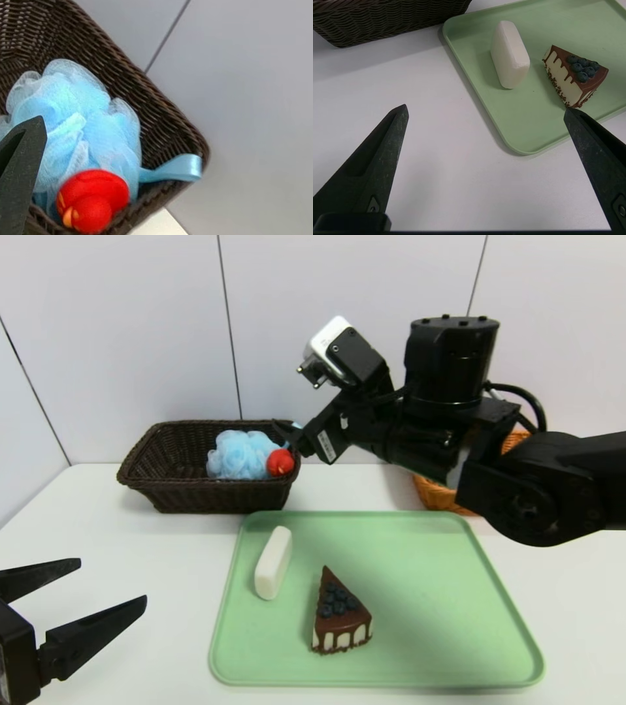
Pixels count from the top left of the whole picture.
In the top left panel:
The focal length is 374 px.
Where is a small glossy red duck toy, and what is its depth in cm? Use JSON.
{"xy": [88, 202], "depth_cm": 24.5}
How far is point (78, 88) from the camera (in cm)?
29.4
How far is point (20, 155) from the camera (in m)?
0.10
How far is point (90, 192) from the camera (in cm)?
25.1
